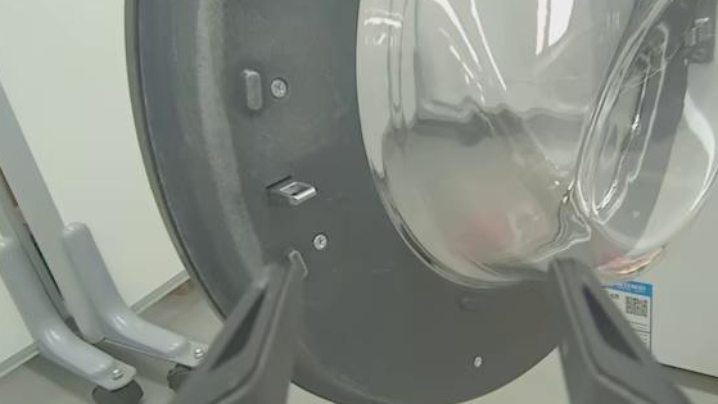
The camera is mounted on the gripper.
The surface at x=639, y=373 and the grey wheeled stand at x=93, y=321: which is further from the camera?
grey wheeled stand at x=93, y=321

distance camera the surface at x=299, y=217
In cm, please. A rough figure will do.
28

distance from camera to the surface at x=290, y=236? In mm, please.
280

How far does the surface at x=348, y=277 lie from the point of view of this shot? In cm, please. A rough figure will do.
31

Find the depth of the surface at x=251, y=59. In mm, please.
254

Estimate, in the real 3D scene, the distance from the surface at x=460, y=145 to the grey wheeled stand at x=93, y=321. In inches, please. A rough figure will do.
28

